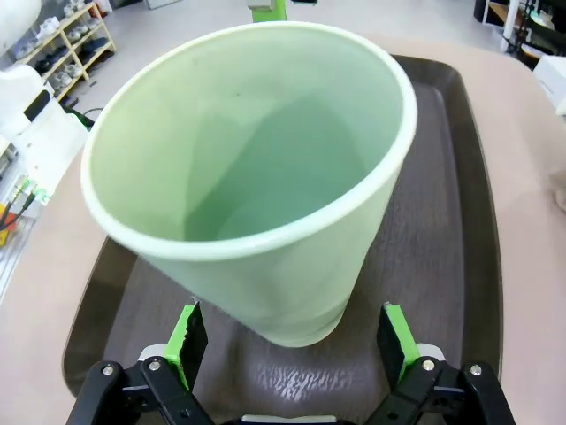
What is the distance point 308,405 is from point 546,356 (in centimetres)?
17.0

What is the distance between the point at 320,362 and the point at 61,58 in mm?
2977

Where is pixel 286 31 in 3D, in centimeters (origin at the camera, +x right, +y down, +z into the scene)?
(0.0, -6.0, 9.0)

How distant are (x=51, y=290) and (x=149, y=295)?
11.9cm

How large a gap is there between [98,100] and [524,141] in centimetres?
262.3

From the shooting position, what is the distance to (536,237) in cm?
20.3

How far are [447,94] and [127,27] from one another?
387.9cm

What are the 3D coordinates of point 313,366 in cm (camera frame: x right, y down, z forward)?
(1.6, 9.0, 18.4)

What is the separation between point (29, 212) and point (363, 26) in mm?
2415

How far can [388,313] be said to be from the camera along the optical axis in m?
0.124

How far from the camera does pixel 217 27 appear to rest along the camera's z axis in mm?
2388

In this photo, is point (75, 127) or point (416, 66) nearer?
point (416, 66)

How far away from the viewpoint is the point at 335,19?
2195 millimetres

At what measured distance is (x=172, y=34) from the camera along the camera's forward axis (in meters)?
2.485

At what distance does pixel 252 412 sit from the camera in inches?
6.80

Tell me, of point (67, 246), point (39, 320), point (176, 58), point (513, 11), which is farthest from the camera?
point (513, 11)

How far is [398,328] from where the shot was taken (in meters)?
0.114

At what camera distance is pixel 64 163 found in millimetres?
454

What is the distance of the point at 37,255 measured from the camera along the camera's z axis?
26.4cm

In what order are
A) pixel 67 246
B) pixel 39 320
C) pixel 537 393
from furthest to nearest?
1. pixel 67 246
2. pixel 39 320
3. pixel 537 393

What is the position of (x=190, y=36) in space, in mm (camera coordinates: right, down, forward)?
(-833, -1575, 2363)

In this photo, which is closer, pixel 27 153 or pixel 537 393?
pixel 537 393

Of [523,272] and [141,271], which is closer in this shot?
[523,272]
